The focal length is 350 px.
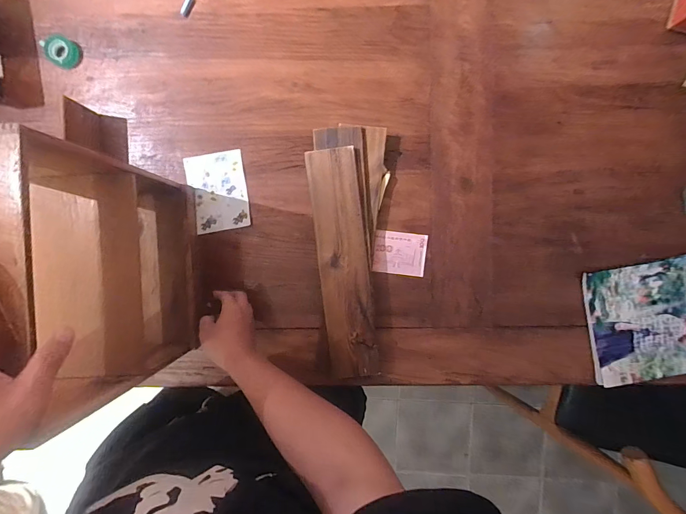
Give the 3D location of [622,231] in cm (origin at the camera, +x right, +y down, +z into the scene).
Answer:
(49.5, -4.5, 62.3)

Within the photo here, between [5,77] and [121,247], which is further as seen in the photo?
[5,77]

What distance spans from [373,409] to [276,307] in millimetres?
977

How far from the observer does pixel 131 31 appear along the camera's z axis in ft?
2.101

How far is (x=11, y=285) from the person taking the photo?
318 millimetres

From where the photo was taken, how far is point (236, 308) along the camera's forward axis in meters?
0.564

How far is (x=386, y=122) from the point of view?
25.26 inches

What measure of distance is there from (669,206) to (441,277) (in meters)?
0.426

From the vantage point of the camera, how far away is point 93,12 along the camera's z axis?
63.7 centimetres

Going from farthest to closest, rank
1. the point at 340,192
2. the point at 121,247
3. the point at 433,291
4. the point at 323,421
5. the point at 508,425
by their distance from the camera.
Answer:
the point at 508,425 > the point at 433,291 > the point at 340,192 > the point at 121,247 > the point at 323,421

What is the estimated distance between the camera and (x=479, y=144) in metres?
0.631

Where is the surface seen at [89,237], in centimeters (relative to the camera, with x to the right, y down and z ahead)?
(-35.0, -2.6, 48.4)

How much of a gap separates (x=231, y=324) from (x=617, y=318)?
0.682 meters

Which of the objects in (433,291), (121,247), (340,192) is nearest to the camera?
(121,247)

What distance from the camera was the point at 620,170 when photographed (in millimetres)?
630

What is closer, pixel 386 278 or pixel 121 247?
pixel 121 247

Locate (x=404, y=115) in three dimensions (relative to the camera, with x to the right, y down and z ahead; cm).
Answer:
(11.1, -25.8, 64.1)

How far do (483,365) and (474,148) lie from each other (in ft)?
1.313

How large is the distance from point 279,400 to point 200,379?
280mm

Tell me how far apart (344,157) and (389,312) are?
0.938ft

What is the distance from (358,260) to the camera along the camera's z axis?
1.972ft

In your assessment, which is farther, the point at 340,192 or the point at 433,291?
the point at 433,291

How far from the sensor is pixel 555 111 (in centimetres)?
63.6
